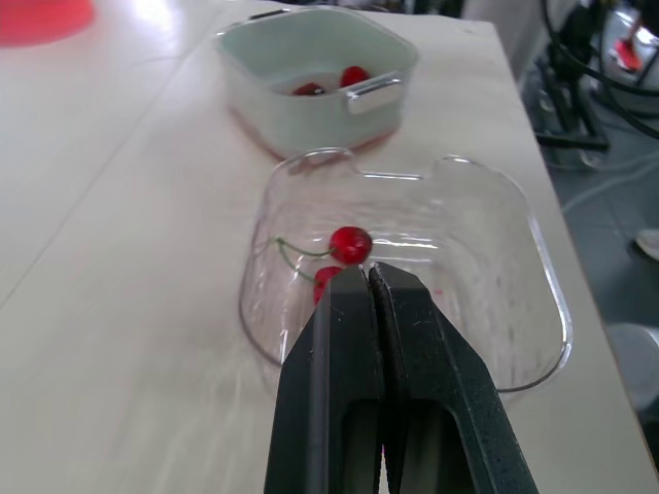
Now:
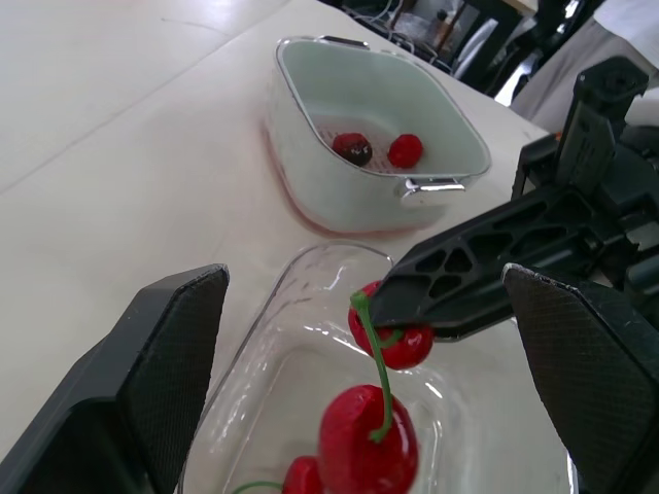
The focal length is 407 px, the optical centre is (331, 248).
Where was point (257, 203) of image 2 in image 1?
[248, 163]
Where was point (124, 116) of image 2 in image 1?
[127, 144]
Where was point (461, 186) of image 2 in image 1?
[396, 80]
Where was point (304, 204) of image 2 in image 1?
[281, 147]
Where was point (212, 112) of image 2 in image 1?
[191, 116]
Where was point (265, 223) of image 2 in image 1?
[259, 175]
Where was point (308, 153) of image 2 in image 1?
[265, 104]
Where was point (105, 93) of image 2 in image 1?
[108, 134]
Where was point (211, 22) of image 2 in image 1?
[165, 52]
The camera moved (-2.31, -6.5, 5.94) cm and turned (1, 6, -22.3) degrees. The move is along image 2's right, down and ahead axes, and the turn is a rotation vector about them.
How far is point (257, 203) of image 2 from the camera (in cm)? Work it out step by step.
Same point in image 1: (248, 163)
Lens distortion: small
Without the rotation = (248, 163) rotated by (-1, -6, 22.3) degrees = (242, 135)
Parallax in y = 135 - 203 = -68 px
Pixels from centre = 135 - 248 = -113 px
Depth = (focal length · move down - pixels from centre · move ahead) / parallax = (407 · (-6.5) - (-113) · 5.94) / (-68) = (-2645.5 - (-671.22)) / (-68) = -1974.28 / (-68) = 29.0 cm
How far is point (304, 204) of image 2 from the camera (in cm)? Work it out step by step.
Same point in image 1: (281, 147)
Lens distortion: small
Without the rotation = (281, 147) rotated by (-1, -6, 22.3) degrees = (280, 133)
Parallax in y = 133 - 204 = -71 px
Pixels from centre = 133 - 248 = -115 px
Depth = (focal length · move down - pixels from centre · move ahead) / parallax = (407 · (-6.5) - (-115) · 5.94) / (-71) = (-2645.5 - (-683.1)) / (-71) = -1962.4 / (-71) = 27.6 cm
